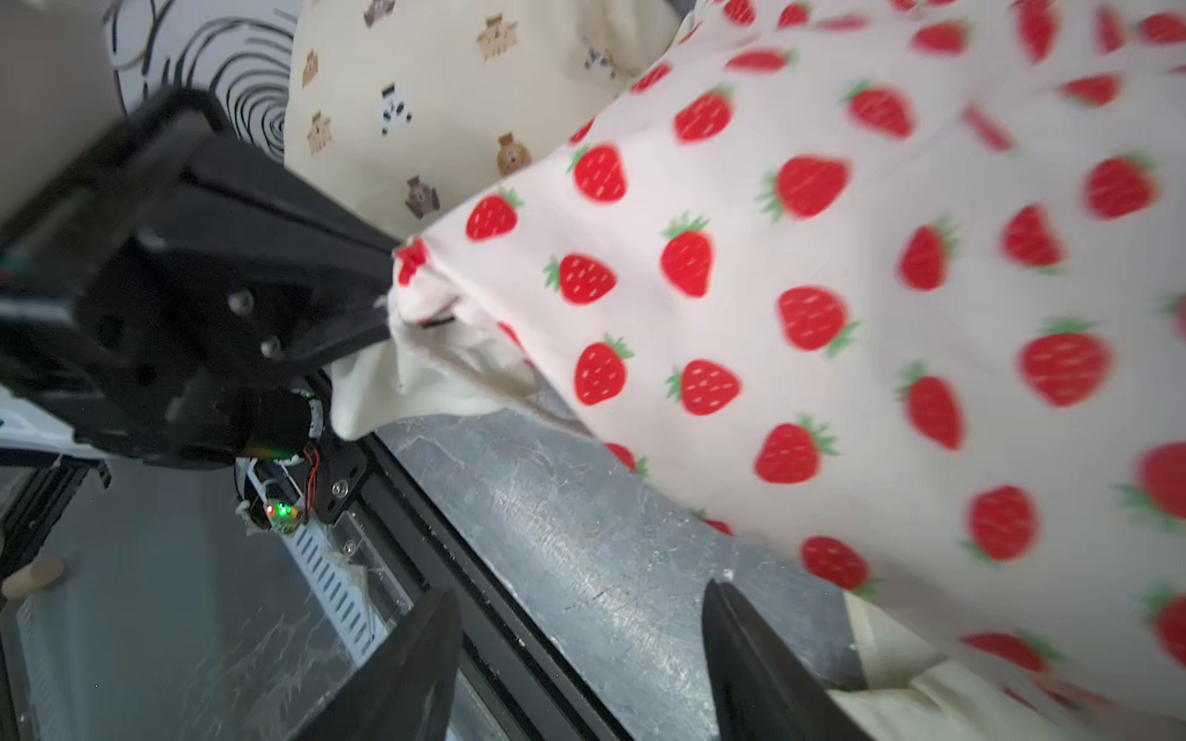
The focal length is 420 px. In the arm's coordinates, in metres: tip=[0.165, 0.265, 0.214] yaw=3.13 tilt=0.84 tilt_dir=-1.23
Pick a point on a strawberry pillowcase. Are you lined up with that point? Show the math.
Strawberry pillowcase: pixel (834, 273)
Where the gripper would land, going straight down: (693, 544)
Offset right in the picture ≈ 0.063 m
Offset up in the picture ≈ 0.075 m
Picture right, in the arm's axes = (cos(yaw), sin(yaw)) = (cos(3.13), sin(3.13)) = (-1.000, 0.012)
Picture up, in the arm's axes = (-sin(yaw), cos(yaw)) = (-0.012, -1.000)
Move = offset right × picture right + offset up × picture up = 0.063 × (-1.000, 0.012) + 0.075 × (-0.012, -1.000) = (-0.064, -0.074) m
New position = tip + move = (0.165, 0.265) + (-0.064, -0.074) = (0.101, 0.191) m
Length of the move = √((-0.064)² + (-0.074)²) = 0.098 m
Lined up (within 0.02 m)? 0.098 ≥ 0.02, so no
